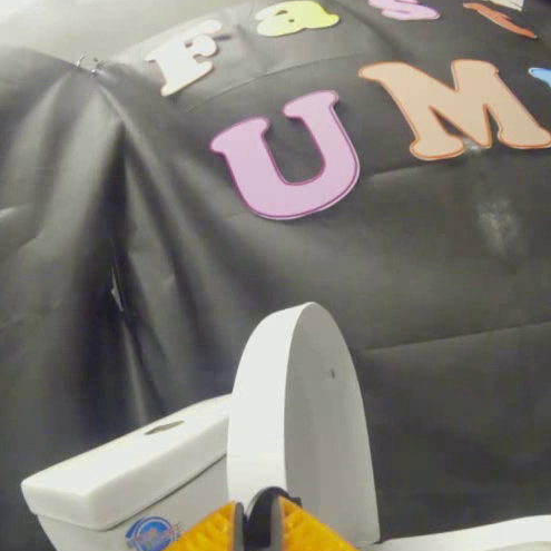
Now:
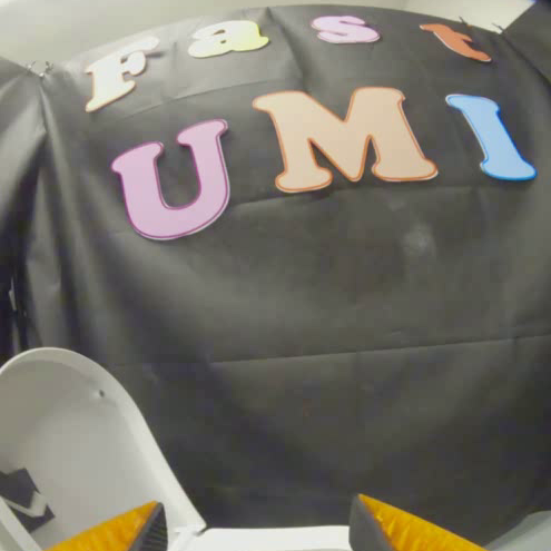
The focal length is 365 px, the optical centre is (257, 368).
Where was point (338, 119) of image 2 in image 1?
[449, 88]
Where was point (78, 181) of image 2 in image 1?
[170, 167]
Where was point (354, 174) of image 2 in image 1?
[484, 141]
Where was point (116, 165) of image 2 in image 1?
[216, 144]
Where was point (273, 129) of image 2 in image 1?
[389, 98]
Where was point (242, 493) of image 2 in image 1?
[412, 495]
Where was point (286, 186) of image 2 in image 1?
[422, 153]
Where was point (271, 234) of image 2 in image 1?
[411, 205]
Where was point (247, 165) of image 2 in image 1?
[370, 135]
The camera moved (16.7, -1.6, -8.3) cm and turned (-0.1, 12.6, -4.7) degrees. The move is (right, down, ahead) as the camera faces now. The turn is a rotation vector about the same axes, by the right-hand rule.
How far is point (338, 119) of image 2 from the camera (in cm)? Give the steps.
Same point in image 1: (449, 88)
Lens distortion: too large to triangulate
Depth by eye: about 62.6 cm
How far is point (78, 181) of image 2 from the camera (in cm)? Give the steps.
Same point in image 1: (170, 167)
Lens distortion: too large to triangulate
Depth by eye: about 80.7 cm
